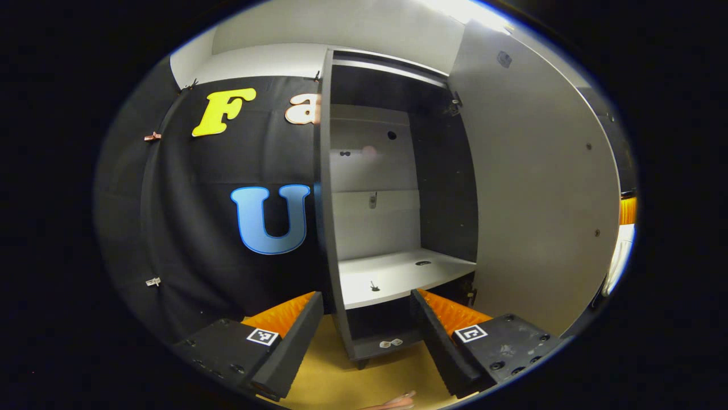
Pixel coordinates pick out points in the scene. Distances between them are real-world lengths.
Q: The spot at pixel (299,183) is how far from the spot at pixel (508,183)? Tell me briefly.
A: Approximately 27.4 inches.
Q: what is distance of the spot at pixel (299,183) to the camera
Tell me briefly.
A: 27.5 inches, roughly.
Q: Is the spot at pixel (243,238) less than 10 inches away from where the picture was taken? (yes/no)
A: no
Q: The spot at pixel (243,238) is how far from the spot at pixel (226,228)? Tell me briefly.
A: About 3.3 inches apart.
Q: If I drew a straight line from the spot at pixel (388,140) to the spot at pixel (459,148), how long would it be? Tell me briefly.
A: About 11.2 inches apart.
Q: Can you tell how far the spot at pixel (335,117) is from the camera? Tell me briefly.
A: Approximately 22.7 inches.
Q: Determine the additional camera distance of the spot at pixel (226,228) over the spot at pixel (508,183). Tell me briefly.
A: Estimated 11.0 inches.
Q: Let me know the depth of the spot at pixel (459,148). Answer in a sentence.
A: It's roughly 16.6 inches from the lens.
